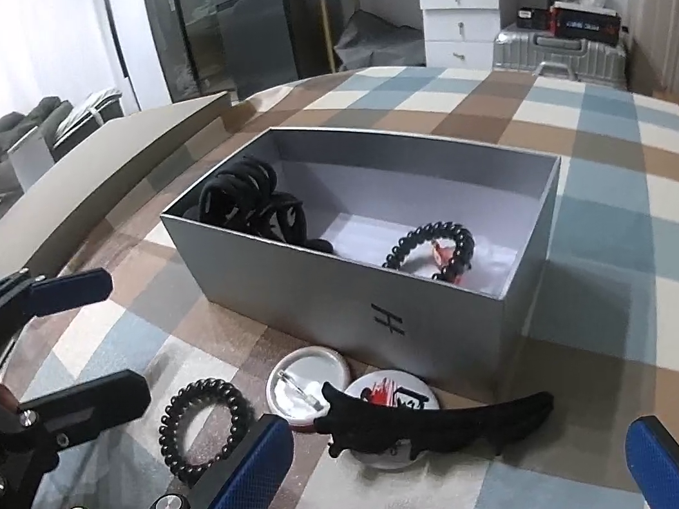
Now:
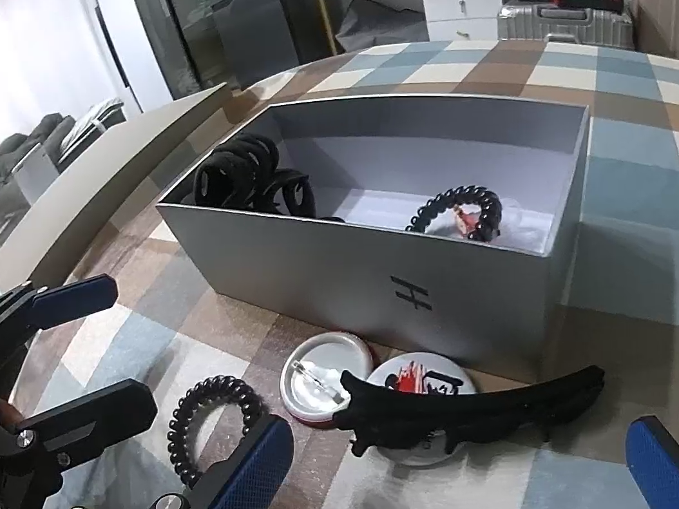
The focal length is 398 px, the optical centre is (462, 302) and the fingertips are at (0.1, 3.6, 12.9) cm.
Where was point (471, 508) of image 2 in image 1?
out of view
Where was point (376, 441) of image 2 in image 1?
[350, 445]
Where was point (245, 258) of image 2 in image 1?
[240, 275]
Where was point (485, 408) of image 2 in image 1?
[446, 423]
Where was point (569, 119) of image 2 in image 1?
[541, 167]
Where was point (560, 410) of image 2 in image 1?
[511, 429]
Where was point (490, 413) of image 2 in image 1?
[451, 427]
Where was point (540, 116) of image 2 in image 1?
[514, 164]
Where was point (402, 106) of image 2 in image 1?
[390, 143]
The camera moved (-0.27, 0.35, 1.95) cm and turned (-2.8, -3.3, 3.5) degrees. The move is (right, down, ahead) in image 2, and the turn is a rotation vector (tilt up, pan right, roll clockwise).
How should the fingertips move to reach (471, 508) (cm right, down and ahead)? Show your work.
Same point in image 1: out of view, so can't triangulate
Depth by eye ≈ 11.5 cm
Right of the camera ≈ 0.3 cm
Down from the camera ≈ 6.6 cm
From the fingertips = (right, down, depth) - fingertips = (0.3, 6.6, 11.5) - (0.1, 3.6, 12.9) = (0.2, 3.0, -1.4) cm
Between the fingers? no
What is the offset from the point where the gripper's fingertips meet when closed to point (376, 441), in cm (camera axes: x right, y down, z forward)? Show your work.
Same point in image 1: (350, 445)
Lens distortion: too large to triangulate
Depth by eye ≈ 11.9 cm
Right of the camera ≈ -2.7 cm
Down from the camera ≈ 4.4 cm
From the fingertips = (right, down, depth) - fingertips = (-2.7, 4.4, 11.9) - (0.1, 3.6, 12.9) = (-2.8, 0.8, -1.0) cm
Between the fingers? maybe
